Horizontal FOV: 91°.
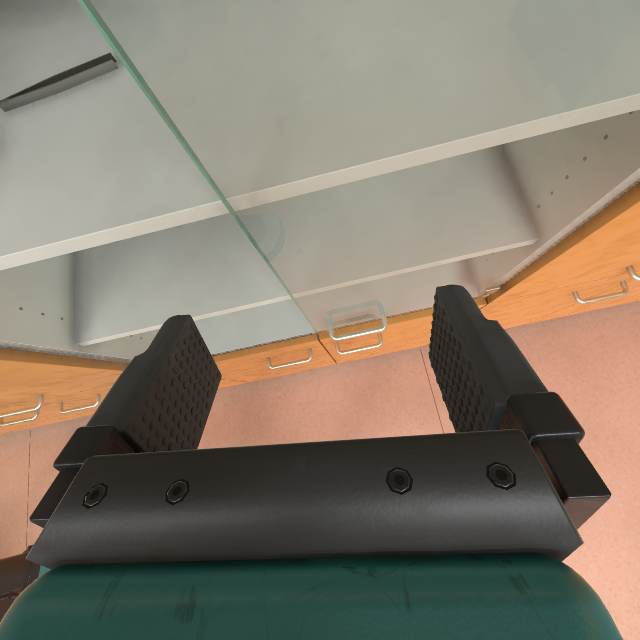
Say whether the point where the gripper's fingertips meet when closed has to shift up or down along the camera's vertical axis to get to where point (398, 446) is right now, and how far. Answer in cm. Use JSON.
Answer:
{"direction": "down", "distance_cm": 1.8}

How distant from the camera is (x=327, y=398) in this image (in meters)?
1.448

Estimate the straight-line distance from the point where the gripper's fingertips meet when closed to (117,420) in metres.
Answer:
0.073

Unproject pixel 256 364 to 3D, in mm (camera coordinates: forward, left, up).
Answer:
(924, 188, -132)

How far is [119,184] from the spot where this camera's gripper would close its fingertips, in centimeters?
25.0

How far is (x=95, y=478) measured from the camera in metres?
0.066

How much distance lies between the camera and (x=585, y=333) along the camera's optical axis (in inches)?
54.17

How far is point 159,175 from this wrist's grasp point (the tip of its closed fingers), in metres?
0.229

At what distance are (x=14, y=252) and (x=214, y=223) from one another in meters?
0.311

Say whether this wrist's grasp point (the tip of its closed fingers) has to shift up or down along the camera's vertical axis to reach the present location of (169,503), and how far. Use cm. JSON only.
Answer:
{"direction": "down", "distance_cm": 2.8}

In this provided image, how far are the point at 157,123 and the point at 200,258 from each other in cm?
27.1

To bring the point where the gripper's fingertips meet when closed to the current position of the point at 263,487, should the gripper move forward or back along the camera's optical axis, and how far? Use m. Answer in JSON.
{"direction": "back", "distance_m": 0.071}

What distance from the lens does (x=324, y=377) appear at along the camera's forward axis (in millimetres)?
1471

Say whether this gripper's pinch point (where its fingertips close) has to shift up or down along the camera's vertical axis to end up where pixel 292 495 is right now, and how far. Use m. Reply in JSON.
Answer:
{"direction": "down", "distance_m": 0.026}

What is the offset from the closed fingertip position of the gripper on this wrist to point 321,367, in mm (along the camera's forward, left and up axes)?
(1352, -9, -220)

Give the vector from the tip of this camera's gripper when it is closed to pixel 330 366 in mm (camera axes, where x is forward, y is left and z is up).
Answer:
(1348, -52, -214)

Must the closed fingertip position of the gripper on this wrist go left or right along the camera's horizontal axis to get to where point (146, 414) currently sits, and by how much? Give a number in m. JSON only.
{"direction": "left", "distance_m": 0.049}

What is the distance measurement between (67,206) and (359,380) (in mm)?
1303

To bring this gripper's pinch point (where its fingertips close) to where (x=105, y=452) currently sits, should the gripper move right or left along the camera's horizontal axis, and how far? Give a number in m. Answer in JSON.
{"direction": "left", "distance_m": 0.053}

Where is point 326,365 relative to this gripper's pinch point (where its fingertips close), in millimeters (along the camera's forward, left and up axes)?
(1217, -30, -190)
